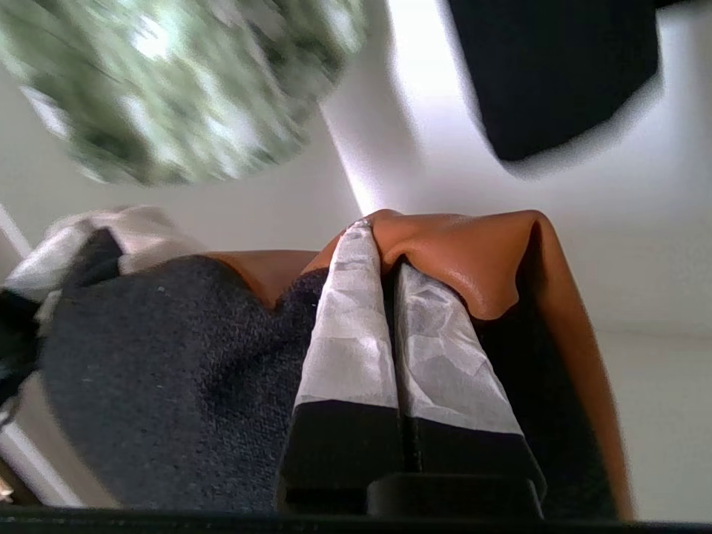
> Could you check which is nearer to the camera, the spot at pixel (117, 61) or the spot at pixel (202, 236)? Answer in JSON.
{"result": "spot at pixel (117, 61)"}
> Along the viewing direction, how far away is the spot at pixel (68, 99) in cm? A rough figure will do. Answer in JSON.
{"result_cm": 43}
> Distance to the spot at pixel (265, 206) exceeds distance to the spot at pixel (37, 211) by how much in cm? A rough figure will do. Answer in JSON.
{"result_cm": 21}
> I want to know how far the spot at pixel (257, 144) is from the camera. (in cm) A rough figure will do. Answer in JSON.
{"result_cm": 47}
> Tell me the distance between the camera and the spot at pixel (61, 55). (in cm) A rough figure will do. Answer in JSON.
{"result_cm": 42}
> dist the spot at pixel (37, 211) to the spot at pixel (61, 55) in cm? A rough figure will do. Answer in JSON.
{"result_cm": 15}
